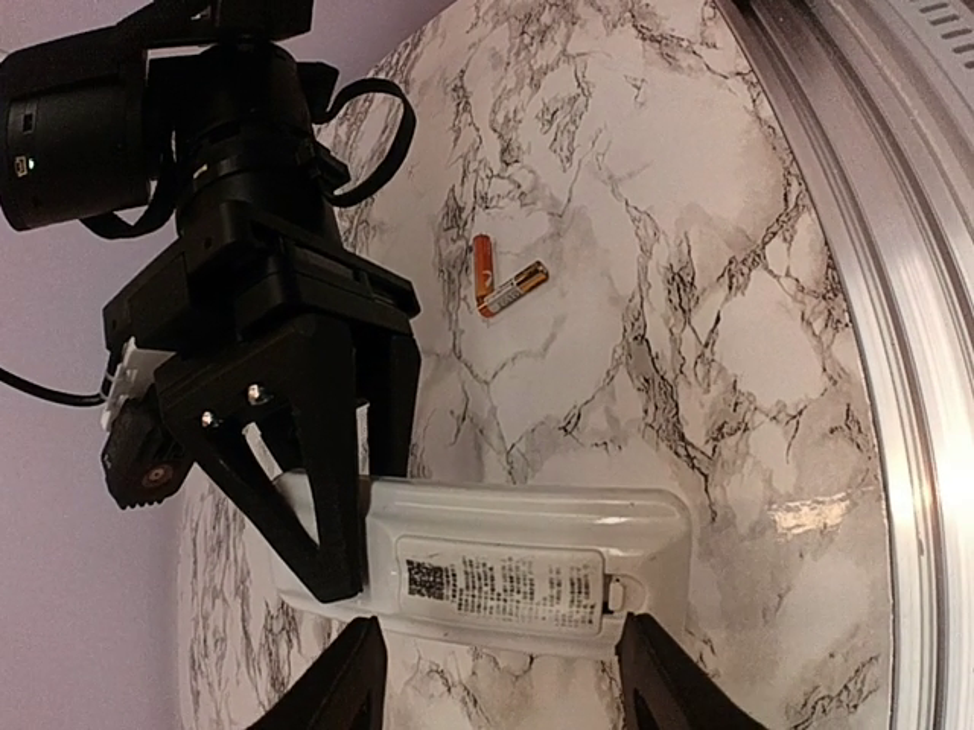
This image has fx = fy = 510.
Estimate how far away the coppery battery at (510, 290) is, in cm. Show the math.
True span ≈ 4.4 cm
Edge pixels: (479, 312), (545, 268)
Apparent span = √((545 − 479)² + (312 − 268)²) = 79 px
Distance = focal length × true span ÷ apparent span = 510 × 4.4 ÷ 79 = 28.4 cm
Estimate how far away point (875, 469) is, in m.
0.142
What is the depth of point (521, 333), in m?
0.267
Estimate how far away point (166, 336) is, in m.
0.119
